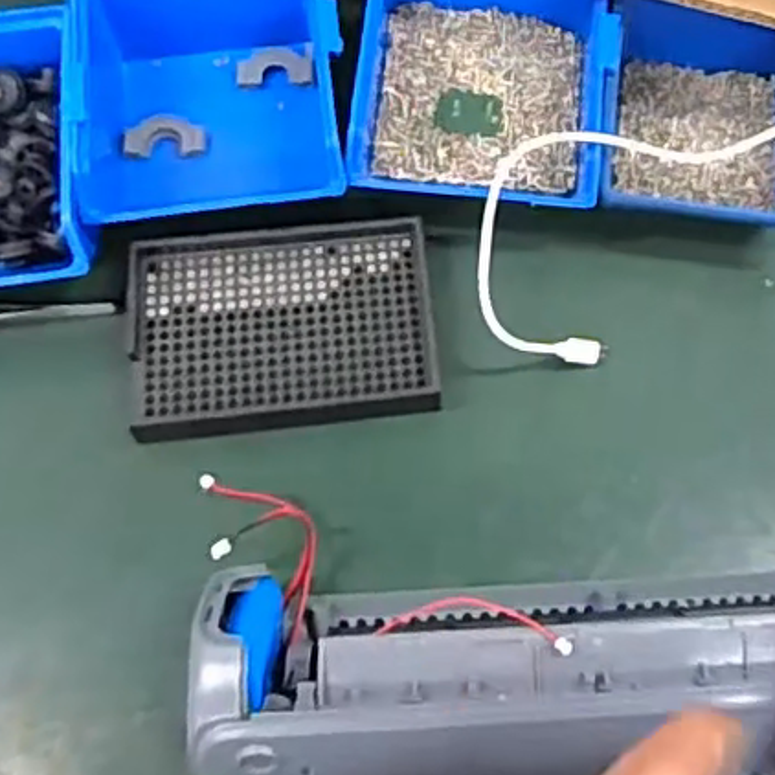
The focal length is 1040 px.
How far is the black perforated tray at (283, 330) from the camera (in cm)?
47.2
